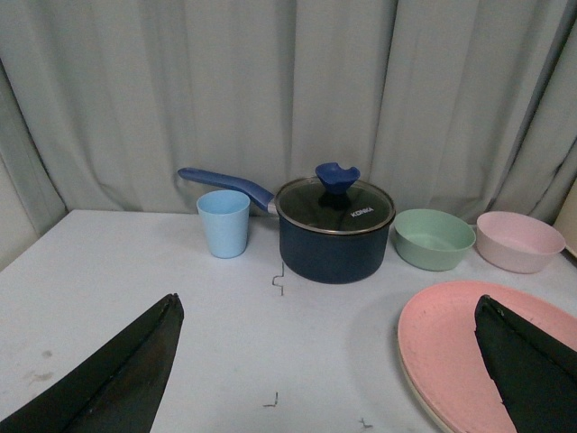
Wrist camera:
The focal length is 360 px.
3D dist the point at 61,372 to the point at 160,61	40.3 centimetres
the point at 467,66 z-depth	49.1 centimetres
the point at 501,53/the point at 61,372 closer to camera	The point at 61,372
